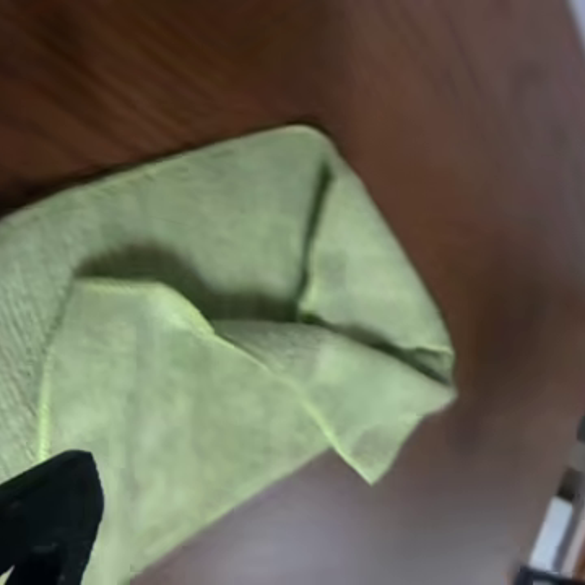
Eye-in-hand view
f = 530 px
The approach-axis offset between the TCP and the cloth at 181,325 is 11.8 centimetres.
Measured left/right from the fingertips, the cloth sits 6.5 centimetres left.
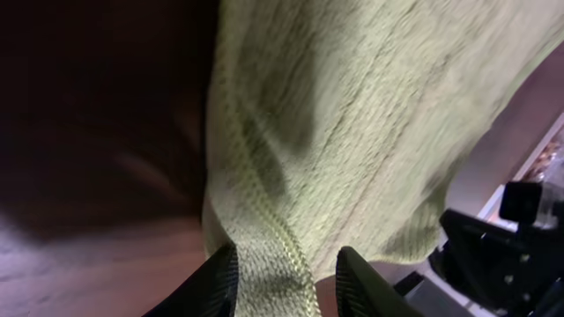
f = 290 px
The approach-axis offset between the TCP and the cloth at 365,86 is 5.1 centimetres.
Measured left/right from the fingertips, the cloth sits 3.5 centimetres right.
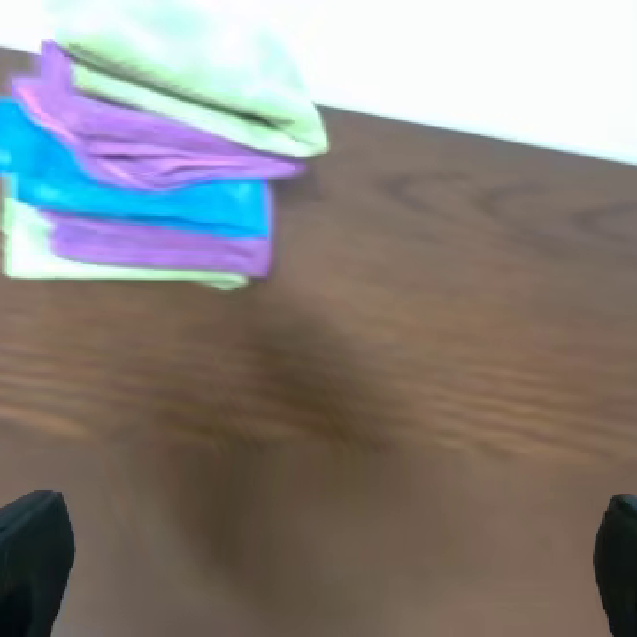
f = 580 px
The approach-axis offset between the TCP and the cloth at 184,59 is 29.9 centimetres.
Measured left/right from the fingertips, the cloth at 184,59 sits 8.4 centimetres left.
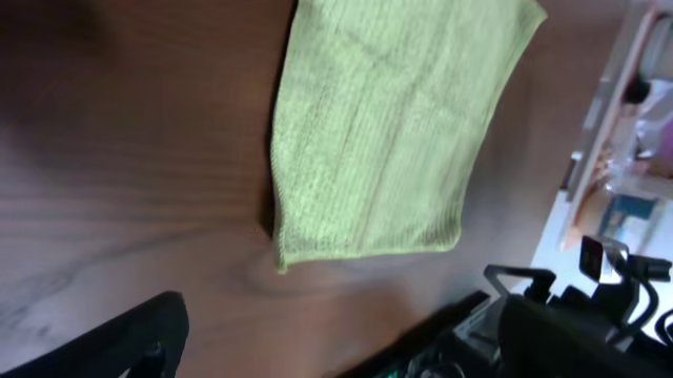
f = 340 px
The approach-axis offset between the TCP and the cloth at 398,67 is 22.2 centimetres.
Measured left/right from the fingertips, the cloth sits 4.8 centimetres right.
